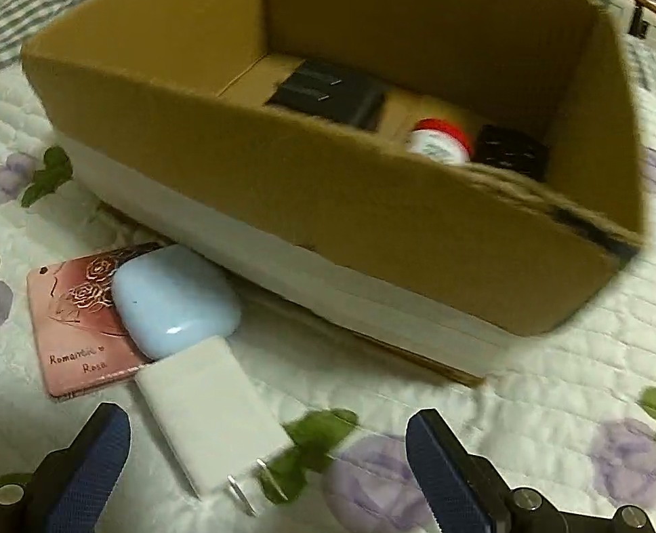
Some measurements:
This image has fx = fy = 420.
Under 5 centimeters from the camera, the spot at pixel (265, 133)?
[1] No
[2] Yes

1

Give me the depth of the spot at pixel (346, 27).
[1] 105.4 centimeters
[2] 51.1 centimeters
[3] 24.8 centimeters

3

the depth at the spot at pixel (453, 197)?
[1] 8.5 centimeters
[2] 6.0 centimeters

1

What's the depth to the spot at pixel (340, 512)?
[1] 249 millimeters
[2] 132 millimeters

2

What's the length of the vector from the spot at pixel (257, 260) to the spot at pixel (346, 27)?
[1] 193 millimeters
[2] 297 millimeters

1

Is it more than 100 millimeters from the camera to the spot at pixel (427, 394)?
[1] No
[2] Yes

2

